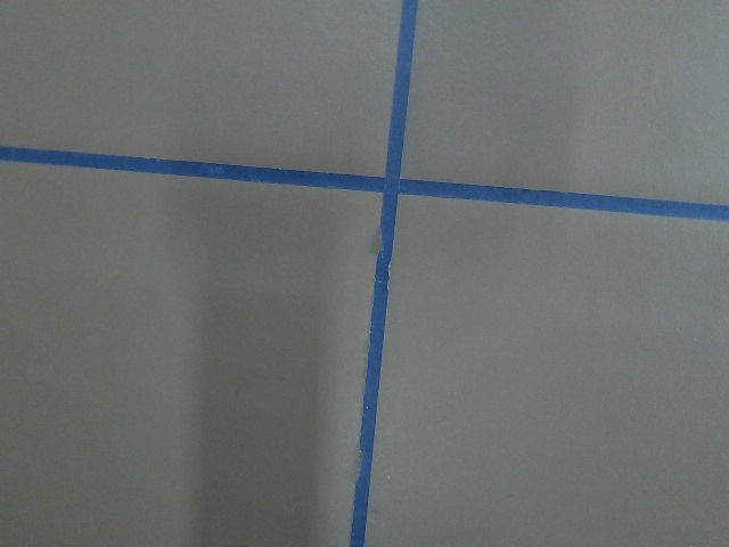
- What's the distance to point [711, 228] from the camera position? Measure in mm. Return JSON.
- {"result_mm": 349}
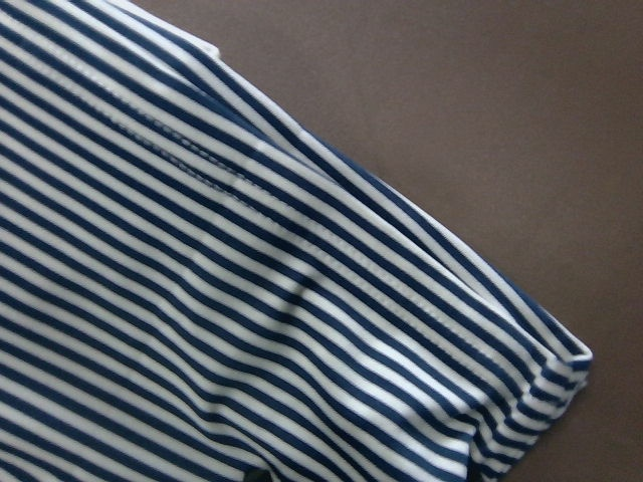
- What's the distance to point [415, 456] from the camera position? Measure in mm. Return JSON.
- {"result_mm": 138}
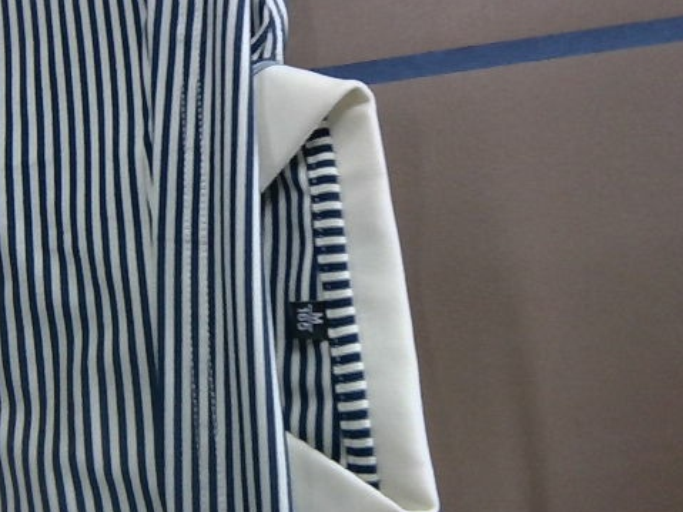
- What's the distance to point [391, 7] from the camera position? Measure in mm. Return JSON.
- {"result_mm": 264}
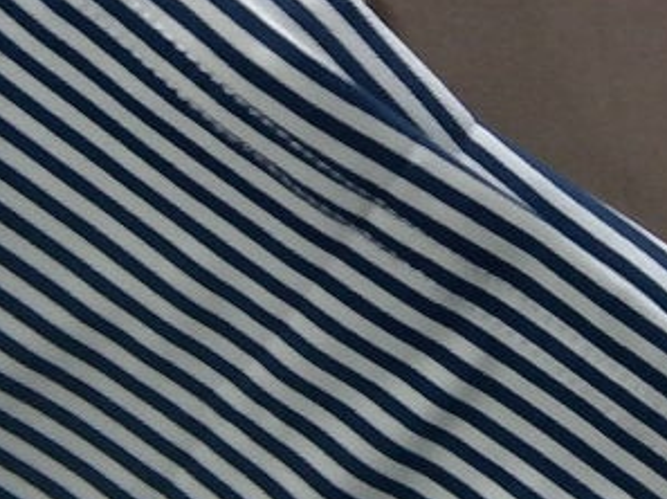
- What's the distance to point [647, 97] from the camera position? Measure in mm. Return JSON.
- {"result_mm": 184}
